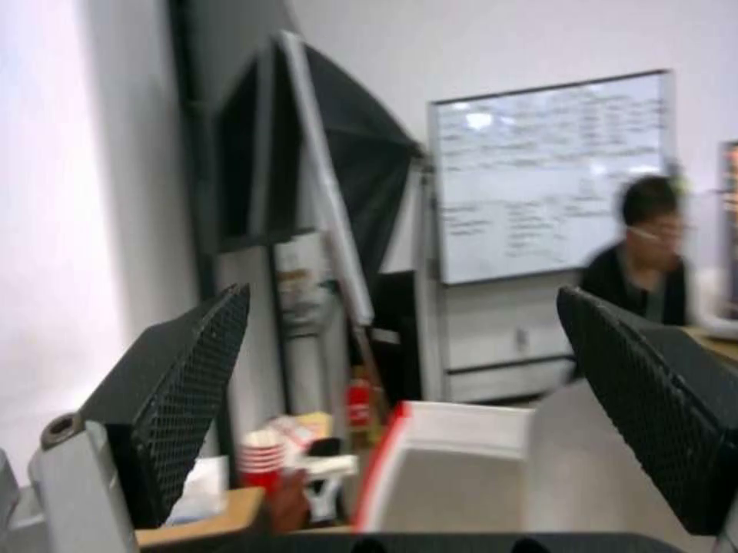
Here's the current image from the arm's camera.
Operator: Please tell me the depth of pixel 449,170 as seen from the camera.
Robot: 256 centimeters.
Operator: How far do you reckon pixel 454,56 is from pixel 552,71?
Robot: 69 centimeters.
Operator: What's the depth to pixel 552,71?
Robot: 260 centimeters.
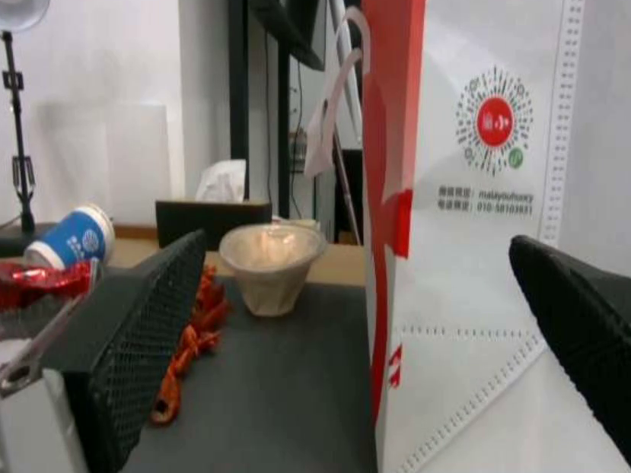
Operator: Please tell me the depth of pixel 415,411 as seen from the camera.
Robot: 22 centimeters.
Operator: How far do you reckon pixel 195,369 is from pixel 541,33?
Robot: 37 centimeters.
Operator: What's the depth to pixel 541,33?
Robot: 19 centimeters.
